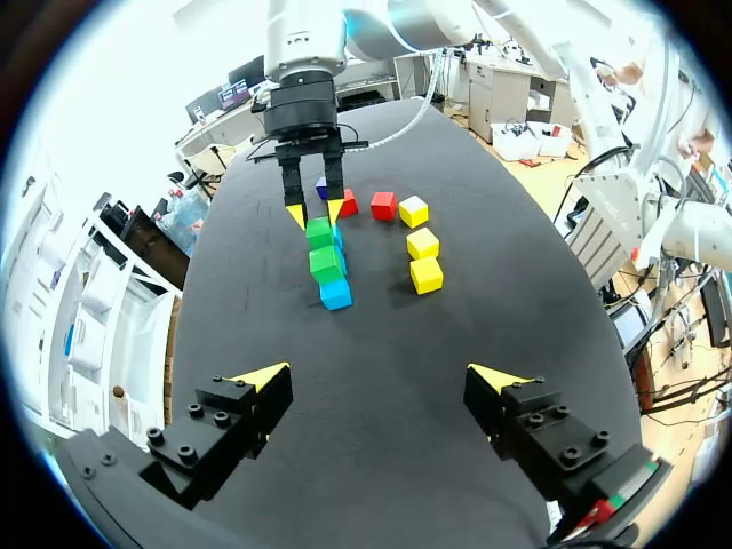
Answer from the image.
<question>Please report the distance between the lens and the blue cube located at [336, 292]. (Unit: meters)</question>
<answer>0.274</answer>
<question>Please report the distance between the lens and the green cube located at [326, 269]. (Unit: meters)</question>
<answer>0.260</answer>
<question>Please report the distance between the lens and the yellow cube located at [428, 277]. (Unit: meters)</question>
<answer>0.264</answer>
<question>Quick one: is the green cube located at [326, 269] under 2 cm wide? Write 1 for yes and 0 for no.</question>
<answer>0</answer>
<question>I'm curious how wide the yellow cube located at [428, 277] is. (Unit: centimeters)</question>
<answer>3.4</answer>
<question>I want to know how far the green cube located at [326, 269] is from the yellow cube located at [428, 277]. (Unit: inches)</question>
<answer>4.4</answer>
